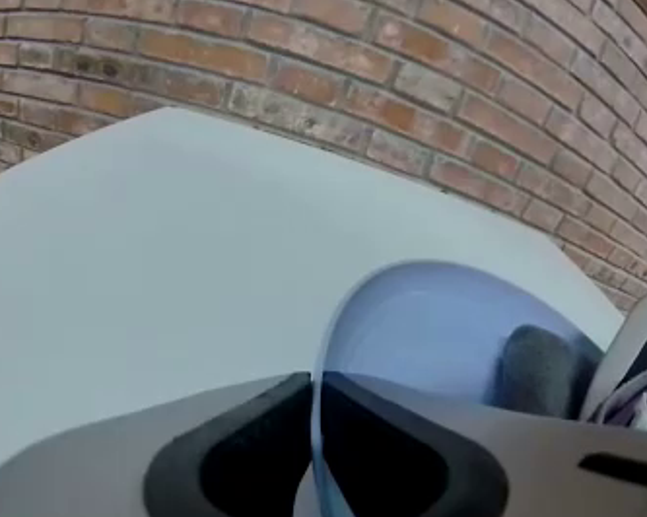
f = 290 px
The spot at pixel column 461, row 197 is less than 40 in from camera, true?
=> Yes.
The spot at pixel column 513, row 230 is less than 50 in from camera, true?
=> Yes.
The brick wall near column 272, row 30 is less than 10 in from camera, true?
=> No.
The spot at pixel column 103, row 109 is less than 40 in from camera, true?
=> Yes.
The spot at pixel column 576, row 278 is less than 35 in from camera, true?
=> Yes.
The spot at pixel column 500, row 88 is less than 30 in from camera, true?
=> Yes.
